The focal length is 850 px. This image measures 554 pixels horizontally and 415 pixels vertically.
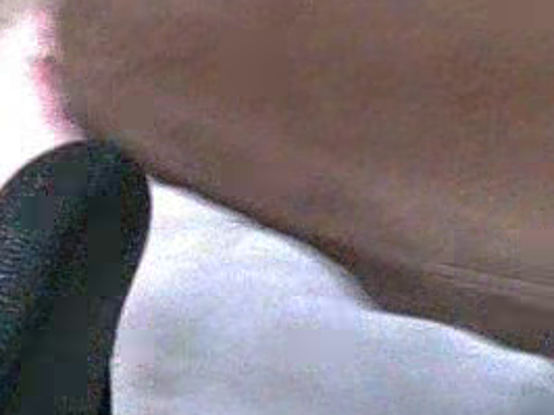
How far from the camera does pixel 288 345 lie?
404mm

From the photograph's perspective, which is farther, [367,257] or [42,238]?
[367,257]

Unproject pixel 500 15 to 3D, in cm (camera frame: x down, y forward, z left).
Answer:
(-11.5, 50.2, -13.5)

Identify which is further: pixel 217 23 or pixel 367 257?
pixel 217 23

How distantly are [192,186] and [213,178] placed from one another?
1.6 cm

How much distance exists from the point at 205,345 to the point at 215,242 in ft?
0.184

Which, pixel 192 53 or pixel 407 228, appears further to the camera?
pixel 192 53

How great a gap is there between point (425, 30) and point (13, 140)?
0.295m

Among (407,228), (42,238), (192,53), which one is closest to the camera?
(42,238)

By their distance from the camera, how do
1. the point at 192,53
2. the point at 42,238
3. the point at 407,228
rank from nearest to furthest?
the point at 42,238, the point at 407,228, the point at 192,53

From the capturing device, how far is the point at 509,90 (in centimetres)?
46.4

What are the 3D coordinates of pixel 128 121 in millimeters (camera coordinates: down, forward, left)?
(-55, 547, 95)

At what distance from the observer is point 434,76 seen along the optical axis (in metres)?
0.480

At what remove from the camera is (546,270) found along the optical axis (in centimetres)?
43.1

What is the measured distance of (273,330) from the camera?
0.409m

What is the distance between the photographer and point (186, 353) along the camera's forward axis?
42.9 centimetres

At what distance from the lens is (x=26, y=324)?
0.067 meters

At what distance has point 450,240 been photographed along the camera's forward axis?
0.446 meters

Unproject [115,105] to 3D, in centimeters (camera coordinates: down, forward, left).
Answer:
(-6.7, 55.7, 10.6)

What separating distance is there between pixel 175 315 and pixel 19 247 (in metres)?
0.366

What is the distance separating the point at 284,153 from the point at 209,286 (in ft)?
0.318

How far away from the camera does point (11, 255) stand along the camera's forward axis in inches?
2.85

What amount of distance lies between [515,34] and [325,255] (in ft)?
0.561
